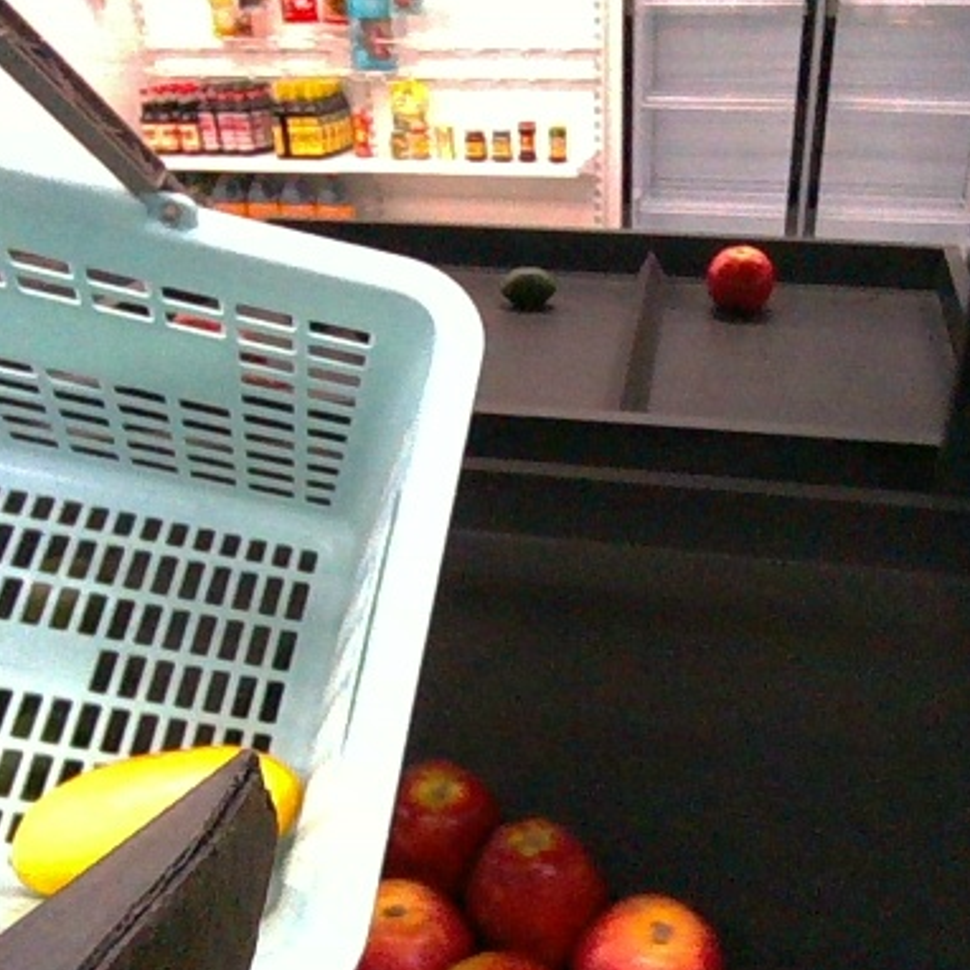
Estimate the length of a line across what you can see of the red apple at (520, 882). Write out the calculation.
Real span ≈ 7.0 cm
Opposite edges: (477, 855), (589, 925)
Span in pixels = √((589 - 477)² + (925 - 855)²) = 132 px
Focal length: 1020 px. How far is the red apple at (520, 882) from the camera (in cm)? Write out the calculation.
Distance = focal length × real span / span in pixels = 1020 × 7.0 / 132 = 54.1 cm
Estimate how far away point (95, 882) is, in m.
0.076
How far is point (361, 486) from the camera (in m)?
0.505
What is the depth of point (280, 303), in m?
0.404
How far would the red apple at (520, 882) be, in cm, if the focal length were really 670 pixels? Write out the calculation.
Distance = focal length × real span / span in pixels = 670 × 7.0 / 132 = 35.5 cm
